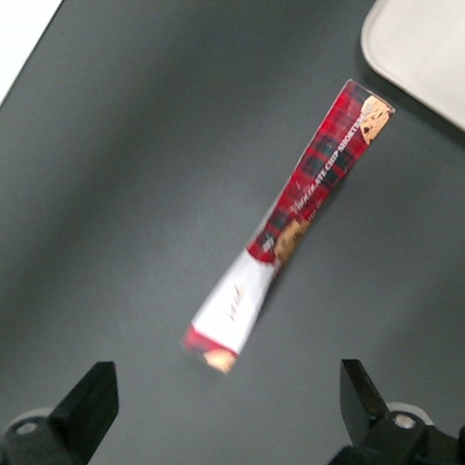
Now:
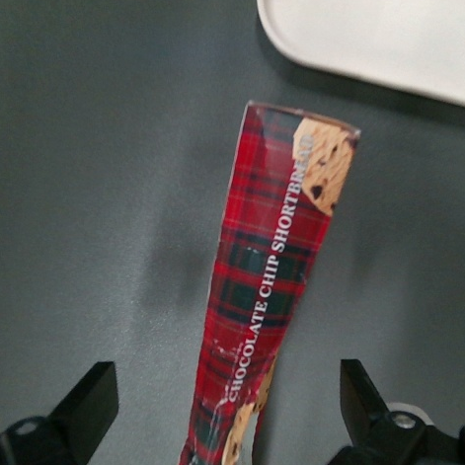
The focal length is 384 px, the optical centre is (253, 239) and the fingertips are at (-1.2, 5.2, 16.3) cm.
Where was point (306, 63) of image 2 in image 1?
[378, 71]
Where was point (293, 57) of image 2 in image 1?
[371, 65]
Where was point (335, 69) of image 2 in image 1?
[393, 80]
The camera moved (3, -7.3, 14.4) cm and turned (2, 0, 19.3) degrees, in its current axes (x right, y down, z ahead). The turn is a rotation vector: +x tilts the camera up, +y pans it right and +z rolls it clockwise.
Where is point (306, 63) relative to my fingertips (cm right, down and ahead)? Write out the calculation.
Match in image 1: (378, 71)
Lens distortion: small
Corrected for the turn = (378, 71) rotated by (-2, 0, -19.3) degrees = (317, 55)
Disparity in x = 317 - 306 = 11 px
Pixels from centre = 317 - 253 = 64 px
Depth = (focal length * move right - pixels from centre * move ahead) / disparity = (384 * 3 - 64 * 14.4) / 11 = (1152 - 921.6) / 11 = 230.4 / 11 = 20.9 cm
Right of the camera = (x - centre x) * depth / focal length = (306 - 253) * 20.9 / 384 = 2.9 cm
Down from the camera = (y - centre y) * depth / focal length = (63 - 239) * 20.9 / 384 = -9.6 cm
From the fingertips = (right, down, depth) - fingertips = (2.9, -9.6, 20.9) - (-1.2, 5.2, 16.3) = (4.1, -14.8, 4.6) cm
Would the fingertips close on that exact spot? no
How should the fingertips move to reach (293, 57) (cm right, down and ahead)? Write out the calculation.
Match in image 1: (371, 65)
Lens distortion: small, but the shift is too small to rely on once the turn is undone
Depth by eye ≈ 19.7 cm
Right of the camera = (x - centre x) * depth / focal length = (293 - 253) * 19.7 / 384 = 2.1 cm
Down from the camera = (y - centre y) * depth / focal length = (57 - 239) * 19.7 / 384 = -9.3 cm
From the fingertips = (right, down, depth) - fingertips = (2.1, -9.3, 19.7) - (-1.2, 5.2, 16.3) = (3.3, -14.5, 3.4) cm
Would the fingertips close on that exact spot? no
